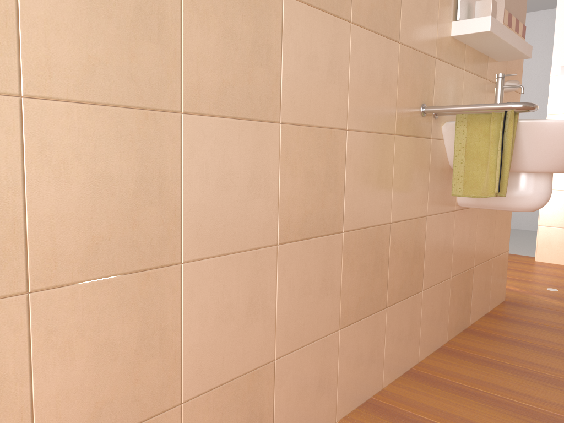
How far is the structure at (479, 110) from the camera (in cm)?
153.3
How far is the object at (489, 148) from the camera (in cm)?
158.9
